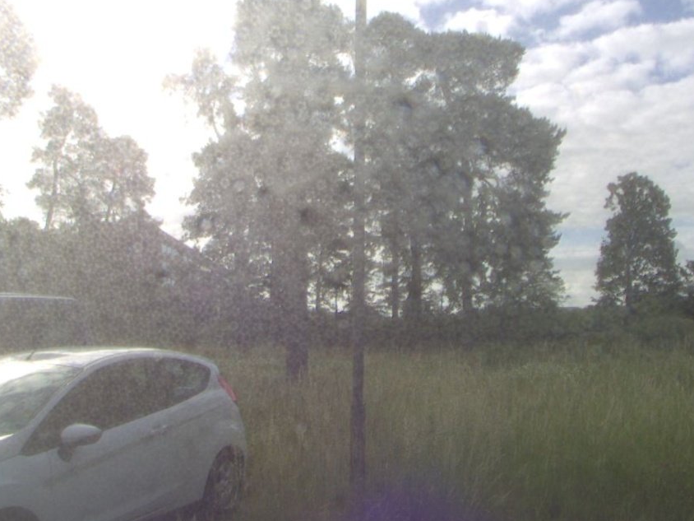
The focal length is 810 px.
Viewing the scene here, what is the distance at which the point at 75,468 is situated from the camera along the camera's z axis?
496cm

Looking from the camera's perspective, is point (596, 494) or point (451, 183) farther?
point (451, 183)

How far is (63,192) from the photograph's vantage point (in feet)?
224

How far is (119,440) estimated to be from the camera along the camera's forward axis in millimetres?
5422

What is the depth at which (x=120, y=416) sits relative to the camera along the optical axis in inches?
239

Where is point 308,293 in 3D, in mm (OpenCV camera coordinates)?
(-874, 708, 18088)

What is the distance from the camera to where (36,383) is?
651cm

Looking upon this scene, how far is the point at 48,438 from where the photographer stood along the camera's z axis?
16.0 ft

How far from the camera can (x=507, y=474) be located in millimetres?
5554

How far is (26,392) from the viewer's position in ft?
21.4

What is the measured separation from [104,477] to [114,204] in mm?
59866

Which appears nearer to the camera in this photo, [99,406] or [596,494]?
[99,406]

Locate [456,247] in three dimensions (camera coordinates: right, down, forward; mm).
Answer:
(7347, -797, 56362)

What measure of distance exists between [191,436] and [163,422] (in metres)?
0.37

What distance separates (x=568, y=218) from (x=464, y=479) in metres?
44.0

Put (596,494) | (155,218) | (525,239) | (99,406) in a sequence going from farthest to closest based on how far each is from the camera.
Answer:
(155,218) → (525,239) → (596,494) → (99,406)

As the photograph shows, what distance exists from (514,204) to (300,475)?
44.2 metres

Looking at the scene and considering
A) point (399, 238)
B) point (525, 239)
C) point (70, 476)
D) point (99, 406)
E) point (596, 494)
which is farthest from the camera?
point (399, 238)

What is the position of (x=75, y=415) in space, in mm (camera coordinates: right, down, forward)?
(-2162, 1169, 6172)

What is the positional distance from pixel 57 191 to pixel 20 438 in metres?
64.4

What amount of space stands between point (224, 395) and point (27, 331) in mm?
2509

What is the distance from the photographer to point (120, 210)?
62896 millimetres

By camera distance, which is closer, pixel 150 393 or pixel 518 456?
pixel 518 456
